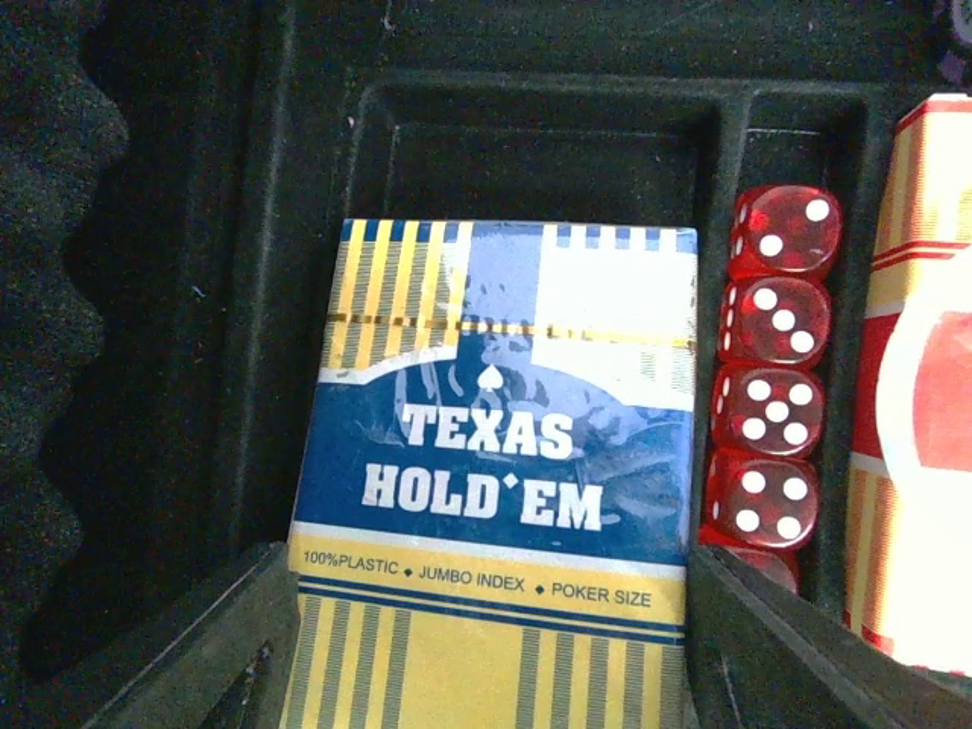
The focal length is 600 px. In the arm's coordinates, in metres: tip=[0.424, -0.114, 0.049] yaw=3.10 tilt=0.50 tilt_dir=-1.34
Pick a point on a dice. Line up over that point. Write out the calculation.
Dice: pixel (775, 410)
Going straight down, the gripper lands at: (489, 583)
Error right in the picture ≈ 0.049 m
Error up in the picture ≈ 0.027 m
Picture right, in the arm's axes = (cos(yaw), sin(yaw)) = (cos(3.10), sin(3.10)) = (-0.999, 0.042)
Picture up, in the arm's axes = (-sin(yaw), cos(yaw)) = (-0.042, -0.999)
Move = error right · picture right + error up · picture up = 0.049 · (-0.999, 0.042) + 0.027 · (-0.042, -0.999) = (-0.050, -0.025) m
New position = tip + move = (0.424, -0.114) + (-0.050, -0.025) = (0.374, -0.139) m
Distance to move = √((-0.050)² + (-0.025)²) = 0.056 m
Lined up before moving (within 0.02 m)? 0.056 ≥ 0.02, so no
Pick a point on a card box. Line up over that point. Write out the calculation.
Card box: pixel (501, 488)
Going straight down, the gripper lands at: (489, 583)
Error right in the picture ≈ 0.002 m
Error up in the picture ≈ 0.016 m
Picture right, in the arm's axes = (cos(yaw), sin(yaw)) = (cos(3.10), sin(3.10)) = (-0.999, 0.042)
Picture up, in the arm's axes = (-sin(yaw), cos(yaw)) = (-0.042, -0.999)
Move = error right · picture right + error up · picture up = 0.002 · (-0.999, 0.042) + 0.016 · (-0.042, -0.999) = (-0.003, -0.016) m
New position = tip + move = (0.424, -0.114) + (-0.003, -0.016) = (0.421, -0.130) m
Distance to move = √((-0.003)² + (-0.016)²) = 0.016 m
Lined up before moving (within 0.02 m)? 0.016 < 0.02, so yes
